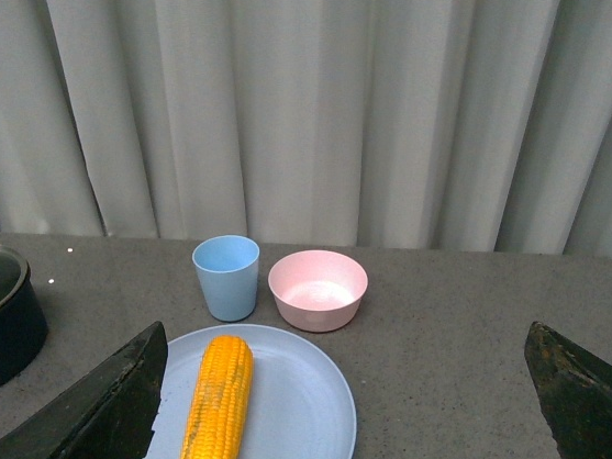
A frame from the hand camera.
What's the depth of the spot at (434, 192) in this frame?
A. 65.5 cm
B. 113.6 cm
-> A.
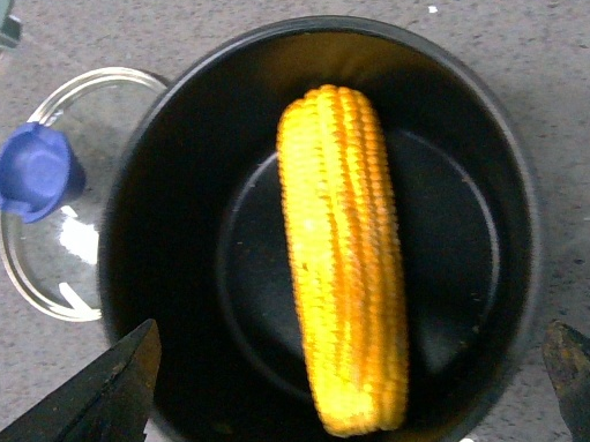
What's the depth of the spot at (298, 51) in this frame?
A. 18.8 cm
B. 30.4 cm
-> A.
